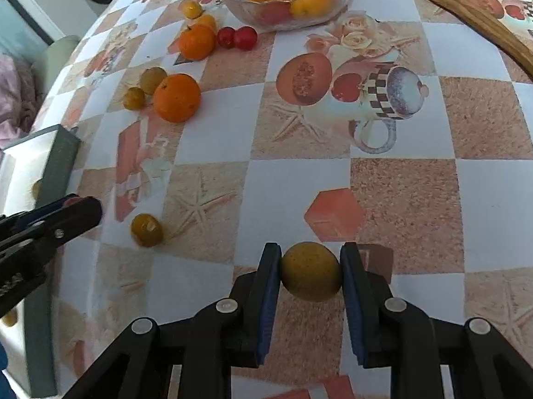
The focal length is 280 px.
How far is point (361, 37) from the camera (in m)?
0.20
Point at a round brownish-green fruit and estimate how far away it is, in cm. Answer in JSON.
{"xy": [309, 268], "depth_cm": 10.5}
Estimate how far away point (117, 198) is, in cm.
19.4
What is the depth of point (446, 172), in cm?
15.2
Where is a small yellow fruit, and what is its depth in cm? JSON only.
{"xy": [135, 98], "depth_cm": 21.7}
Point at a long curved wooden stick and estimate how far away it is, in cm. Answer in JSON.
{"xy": [466, 13], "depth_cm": 18.5}
